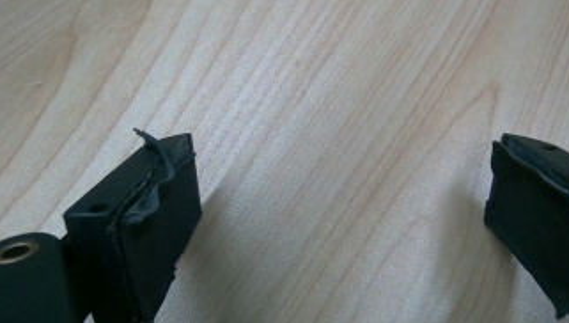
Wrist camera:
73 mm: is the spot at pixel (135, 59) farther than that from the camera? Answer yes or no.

yes

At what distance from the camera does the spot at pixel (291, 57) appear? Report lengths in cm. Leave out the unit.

12.3

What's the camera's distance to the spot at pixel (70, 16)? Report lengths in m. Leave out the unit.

0.135

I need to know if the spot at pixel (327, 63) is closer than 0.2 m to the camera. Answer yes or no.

yes

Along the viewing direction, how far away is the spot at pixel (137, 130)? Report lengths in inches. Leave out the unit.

4.1

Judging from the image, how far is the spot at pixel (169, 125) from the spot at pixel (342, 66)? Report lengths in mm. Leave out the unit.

55

